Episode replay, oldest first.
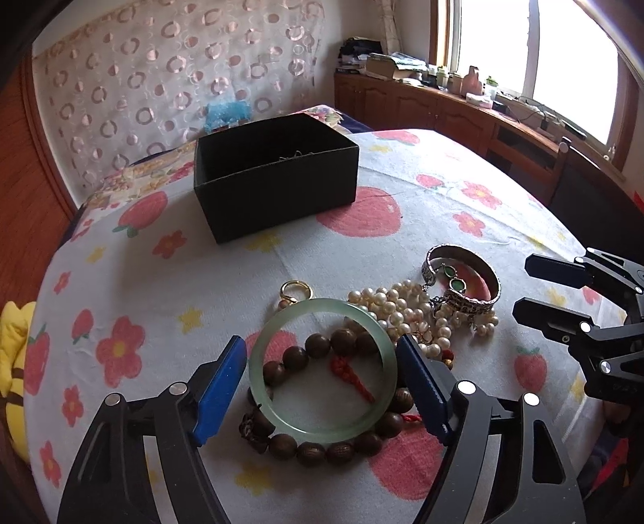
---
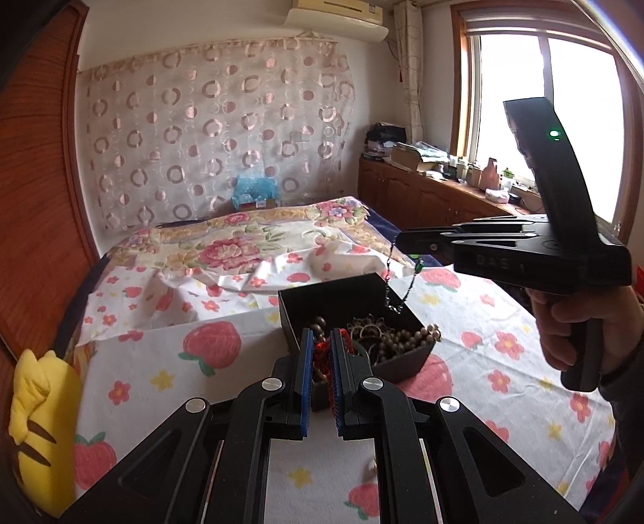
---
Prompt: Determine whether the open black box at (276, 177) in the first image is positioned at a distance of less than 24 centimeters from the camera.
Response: Yes.

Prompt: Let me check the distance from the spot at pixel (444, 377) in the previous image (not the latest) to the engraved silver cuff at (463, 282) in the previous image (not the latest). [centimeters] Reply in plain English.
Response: That's roughly 10.0 centimeters.

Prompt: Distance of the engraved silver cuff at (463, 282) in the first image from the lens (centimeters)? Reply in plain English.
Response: I'd say 15.3 centimeters.

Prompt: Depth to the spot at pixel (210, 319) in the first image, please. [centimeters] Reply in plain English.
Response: I'd estimate 14.8 centimeters.

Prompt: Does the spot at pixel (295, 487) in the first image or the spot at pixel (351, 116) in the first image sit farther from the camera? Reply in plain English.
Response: I'd go with the spot at pixel (351, 116) in the first image.

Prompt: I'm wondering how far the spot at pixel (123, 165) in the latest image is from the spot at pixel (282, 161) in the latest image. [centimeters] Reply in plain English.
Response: About 134.5 centimeters, straight-line.

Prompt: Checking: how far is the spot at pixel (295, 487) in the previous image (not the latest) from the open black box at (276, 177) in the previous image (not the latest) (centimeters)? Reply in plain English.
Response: It comes to 19.0 centimeters.

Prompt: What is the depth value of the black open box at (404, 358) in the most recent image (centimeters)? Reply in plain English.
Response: About 20.8 centimeters.

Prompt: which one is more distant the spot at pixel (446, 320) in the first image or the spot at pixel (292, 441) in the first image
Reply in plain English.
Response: The farther one is the spot at pixel (446, 320) in the first image.

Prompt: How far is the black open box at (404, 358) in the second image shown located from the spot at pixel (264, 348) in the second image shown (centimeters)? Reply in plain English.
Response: Somewhere around 15.8 centimeters.

